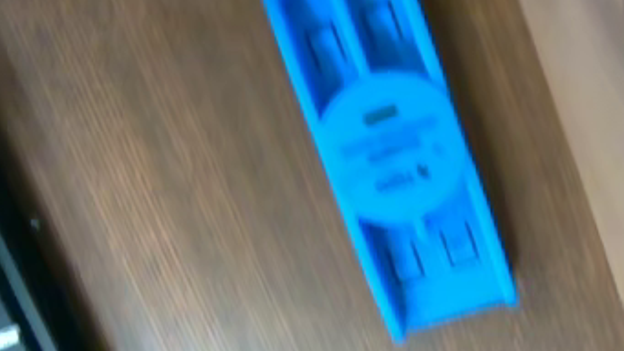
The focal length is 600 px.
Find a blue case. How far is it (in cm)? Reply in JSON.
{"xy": [344, 10], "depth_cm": 21.6}
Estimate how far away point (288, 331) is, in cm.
25.9
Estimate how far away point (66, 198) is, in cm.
25.9
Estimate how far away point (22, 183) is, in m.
0.26
